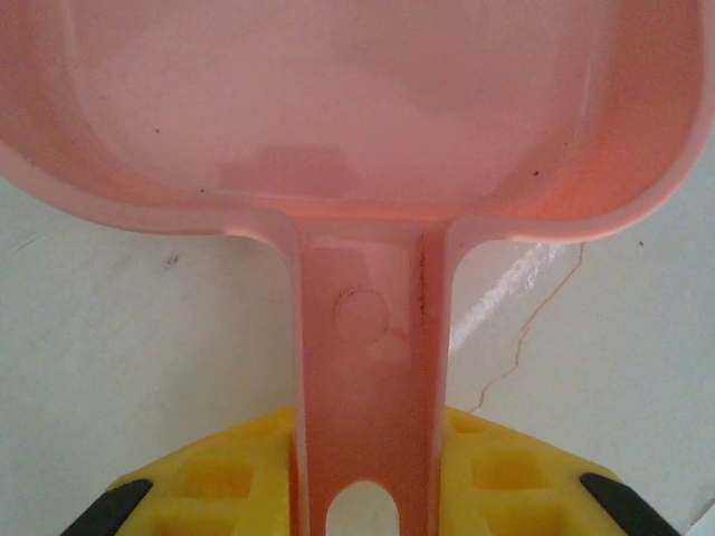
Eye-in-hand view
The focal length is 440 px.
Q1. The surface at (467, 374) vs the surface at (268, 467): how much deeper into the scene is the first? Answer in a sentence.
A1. The surface at (467, 374) is more remote from the camera than the surface at (268, 467) by 4.0 cm.

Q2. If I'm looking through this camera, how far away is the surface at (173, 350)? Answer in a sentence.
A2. The surface at (173, 350) lies at roughly 9.7 cm from the camera.

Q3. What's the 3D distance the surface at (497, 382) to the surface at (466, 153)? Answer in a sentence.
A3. The 3D distance between the surface at (497, 382) and the surface at (466, 153) comes to 5.9 cm.

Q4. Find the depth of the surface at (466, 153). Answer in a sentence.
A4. From where the picture was taken, the surface at (466, 153) is about 11.2 cm away.

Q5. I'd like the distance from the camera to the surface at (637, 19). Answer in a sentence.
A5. The surface at (637, 19) has a depth from the camera of 10.5 cm.

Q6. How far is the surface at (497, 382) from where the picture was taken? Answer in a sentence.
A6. The estimated depth of the surface at (497, 382) from the camera is 11.1 cm.

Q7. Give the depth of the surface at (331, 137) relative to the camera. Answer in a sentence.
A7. The depth of the surface at (331, 137) is 10.4 cm.

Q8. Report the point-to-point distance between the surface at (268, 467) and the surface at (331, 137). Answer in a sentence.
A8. The Euclidean distance from the surface at (268, 467) to the surface at (331, 137) measures 7.2 cm.

